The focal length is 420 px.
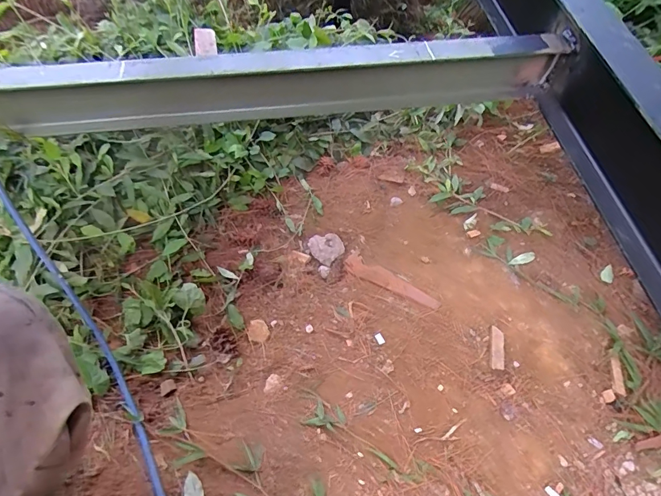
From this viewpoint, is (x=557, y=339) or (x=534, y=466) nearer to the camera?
(x=534, y=466)

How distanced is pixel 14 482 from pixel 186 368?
0.36 metres

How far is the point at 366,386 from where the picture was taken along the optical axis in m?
0.68

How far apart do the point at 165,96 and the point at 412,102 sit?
45.6 centimetres

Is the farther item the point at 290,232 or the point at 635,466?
the point at 290,232

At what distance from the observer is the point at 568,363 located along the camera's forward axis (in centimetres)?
68.5

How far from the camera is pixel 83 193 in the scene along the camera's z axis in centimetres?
78.3

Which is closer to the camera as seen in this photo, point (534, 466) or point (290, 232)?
point (534, 466)

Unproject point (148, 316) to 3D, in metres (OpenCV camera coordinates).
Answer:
(-0.324, 0.121, 0.735)

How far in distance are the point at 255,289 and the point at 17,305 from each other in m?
0.45

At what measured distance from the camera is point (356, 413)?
65.2 centimetres

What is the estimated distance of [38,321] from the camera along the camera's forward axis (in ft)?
1.26

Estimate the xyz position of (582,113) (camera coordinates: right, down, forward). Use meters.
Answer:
(0.475, -0.255, 0.790)

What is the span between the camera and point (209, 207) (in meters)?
0.89

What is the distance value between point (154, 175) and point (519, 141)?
0.87 metres

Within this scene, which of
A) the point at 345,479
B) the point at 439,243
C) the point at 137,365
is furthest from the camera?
the point at 439,243

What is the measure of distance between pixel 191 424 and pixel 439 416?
38.5 cm

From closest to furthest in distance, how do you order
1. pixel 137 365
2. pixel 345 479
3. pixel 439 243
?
pixel 345 479 < pixel 137 365 < pixel 439 243

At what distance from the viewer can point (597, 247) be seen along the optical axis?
81.0 centimetres

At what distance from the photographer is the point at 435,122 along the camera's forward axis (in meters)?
1.05

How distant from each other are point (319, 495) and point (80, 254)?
61.5 cm

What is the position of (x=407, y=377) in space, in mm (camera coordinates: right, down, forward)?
(127, 212, 684)

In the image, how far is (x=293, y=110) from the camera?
0.76 metres
